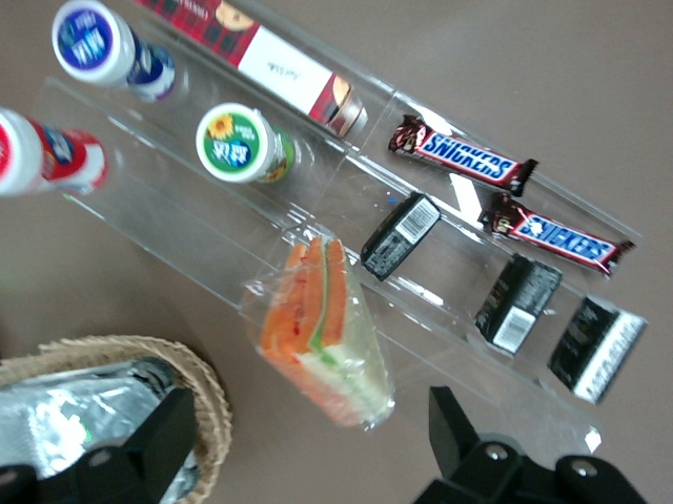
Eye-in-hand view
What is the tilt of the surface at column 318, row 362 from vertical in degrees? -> 48
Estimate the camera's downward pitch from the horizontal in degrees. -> 80
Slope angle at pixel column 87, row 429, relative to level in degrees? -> 7
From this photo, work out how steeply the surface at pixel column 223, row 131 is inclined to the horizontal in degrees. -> 1
